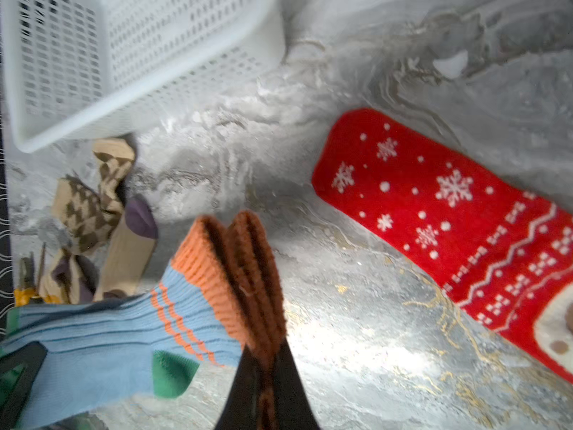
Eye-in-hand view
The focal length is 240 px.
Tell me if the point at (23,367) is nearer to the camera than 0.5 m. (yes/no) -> Yes
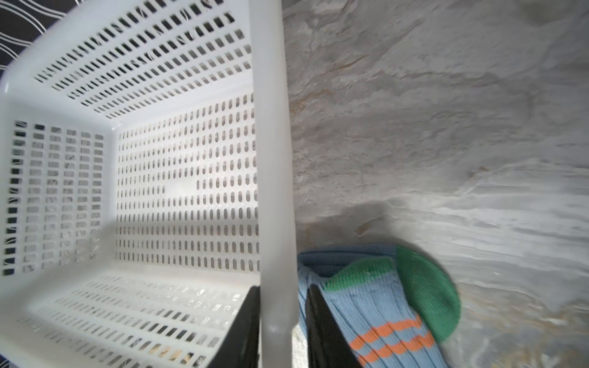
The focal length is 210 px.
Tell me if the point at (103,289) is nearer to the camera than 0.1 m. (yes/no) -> No
